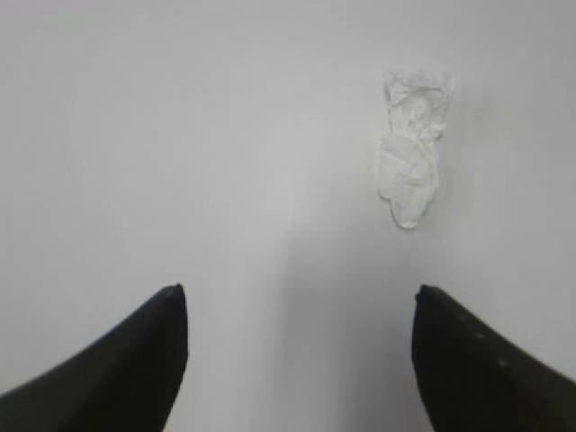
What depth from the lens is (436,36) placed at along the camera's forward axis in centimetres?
31.0

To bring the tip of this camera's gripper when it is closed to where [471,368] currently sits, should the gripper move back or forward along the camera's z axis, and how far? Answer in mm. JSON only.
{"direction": "back", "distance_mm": 35}

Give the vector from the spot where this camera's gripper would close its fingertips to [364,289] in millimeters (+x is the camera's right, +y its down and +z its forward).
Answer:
(49, 28, 189)

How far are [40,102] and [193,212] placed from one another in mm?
149

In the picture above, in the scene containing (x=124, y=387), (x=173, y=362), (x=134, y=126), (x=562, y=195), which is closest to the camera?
(x=124, y=387)

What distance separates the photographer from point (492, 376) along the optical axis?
0.077m

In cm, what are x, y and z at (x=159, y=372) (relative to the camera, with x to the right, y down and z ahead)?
(-3.0, 3.8, 10.0)

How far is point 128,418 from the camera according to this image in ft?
0.276

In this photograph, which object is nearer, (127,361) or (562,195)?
(127,361)

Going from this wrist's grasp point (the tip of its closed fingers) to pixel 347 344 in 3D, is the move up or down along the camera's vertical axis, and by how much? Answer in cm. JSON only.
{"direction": "down", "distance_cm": 6.6}

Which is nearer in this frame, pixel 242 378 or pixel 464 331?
pixel 464 331

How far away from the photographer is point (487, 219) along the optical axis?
0.301 metres

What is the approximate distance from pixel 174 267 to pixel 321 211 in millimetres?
116

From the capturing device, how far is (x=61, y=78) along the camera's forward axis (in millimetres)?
343

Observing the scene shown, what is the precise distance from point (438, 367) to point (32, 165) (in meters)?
0.342

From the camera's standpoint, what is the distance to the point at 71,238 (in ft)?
1.103

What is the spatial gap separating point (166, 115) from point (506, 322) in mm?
280

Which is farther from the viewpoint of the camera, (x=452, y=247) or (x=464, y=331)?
(x=452, y=247)

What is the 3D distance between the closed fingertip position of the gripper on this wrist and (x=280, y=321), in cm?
20.1

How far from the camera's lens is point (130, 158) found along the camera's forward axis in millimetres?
334

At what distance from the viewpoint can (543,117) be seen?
299mm

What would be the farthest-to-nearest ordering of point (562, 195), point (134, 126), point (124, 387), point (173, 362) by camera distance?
point (134, 126) > point (562, 195) > point (173, 362) > point (124, 387)

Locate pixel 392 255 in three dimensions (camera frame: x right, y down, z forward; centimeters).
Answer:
(7.1, 3.6, 30.7)

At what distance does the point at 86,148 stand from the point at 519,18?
32.4 centimetres

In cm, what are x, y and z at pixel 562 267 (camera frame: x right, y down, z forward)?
(17.9, 4.2, 29.4)

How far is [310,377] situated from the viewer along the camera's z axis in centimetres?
31.0

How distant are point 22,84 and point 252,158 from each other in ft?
0.632
